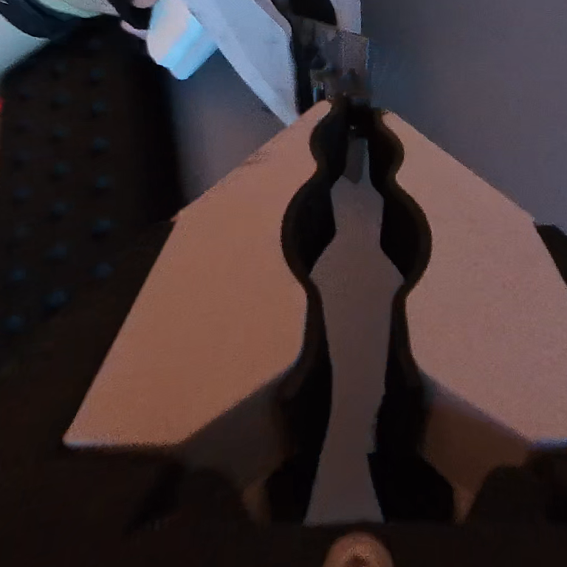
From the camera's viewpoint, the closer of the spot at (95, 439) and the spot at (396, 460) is the spot at (95, 439).
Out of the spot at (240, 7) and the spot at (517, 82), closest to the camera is the spot at (240, 7).
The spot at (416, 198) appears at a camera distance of 3.8 in.
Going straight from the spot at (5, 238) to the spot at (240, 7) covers 6.8 in.
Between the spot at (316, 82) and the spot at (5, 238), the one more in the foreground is the spot at (316, 82).
